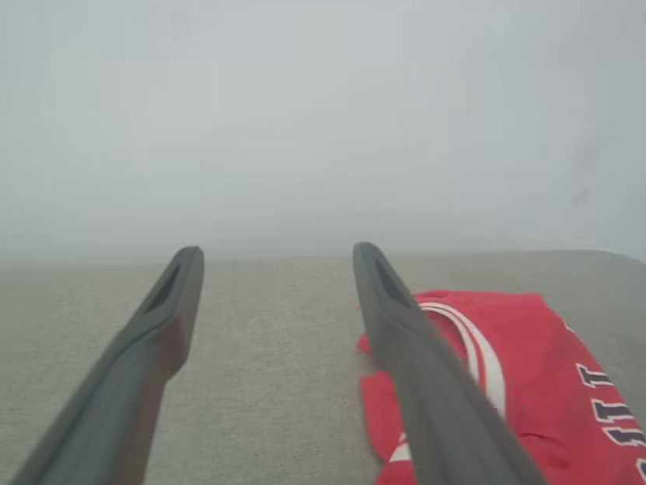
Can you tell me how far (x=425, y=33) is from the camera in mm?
531

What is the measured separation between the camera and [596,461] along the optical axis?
0.636 feet

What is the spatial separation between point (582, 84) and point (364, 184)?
41.4 centimetres

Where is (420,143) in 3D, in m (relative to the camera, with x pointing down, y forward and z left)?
(-0.159, 0.612, -0.155)

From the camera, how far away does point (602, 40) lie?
62.1 centimetres

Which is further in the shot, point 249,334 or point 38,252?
point 38,252

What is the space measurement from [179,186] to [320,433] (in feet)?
1.330

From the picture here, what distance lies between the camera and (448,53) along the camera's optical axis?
55.5 centimetres

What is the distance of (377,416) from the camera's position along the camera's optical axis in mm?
256

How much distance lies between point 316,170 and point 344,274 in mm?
211

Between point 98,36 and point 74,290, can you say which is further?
point 98,36

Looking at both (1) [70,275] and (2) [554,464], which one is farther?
(1) [70,275]

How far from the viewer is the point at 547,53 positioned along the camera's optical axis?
603mm

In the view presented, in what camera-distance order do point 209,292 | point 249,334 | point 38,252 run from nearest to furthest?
1. point 249,334
2. point 209,292
3. point 38,252

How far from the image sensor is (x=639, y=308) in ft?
1.473

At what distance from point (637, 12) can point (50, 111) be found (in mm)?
900

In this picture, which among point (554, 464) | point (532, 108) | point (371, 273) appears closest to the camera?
point (371, 273)

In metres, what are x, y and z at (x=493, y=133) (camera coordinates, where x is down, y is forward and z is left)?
(-0.182, 0.644, -0.284)

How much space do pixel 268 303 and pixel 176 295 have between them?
0.943 feet

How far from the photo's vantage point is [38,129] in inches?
17.54

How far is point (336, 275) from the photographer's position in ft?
1.408

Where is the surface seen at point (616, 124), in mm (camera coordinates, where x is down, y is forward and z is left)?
(-218, 711, -541)

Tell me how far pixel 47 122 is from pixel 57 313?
0.275 m
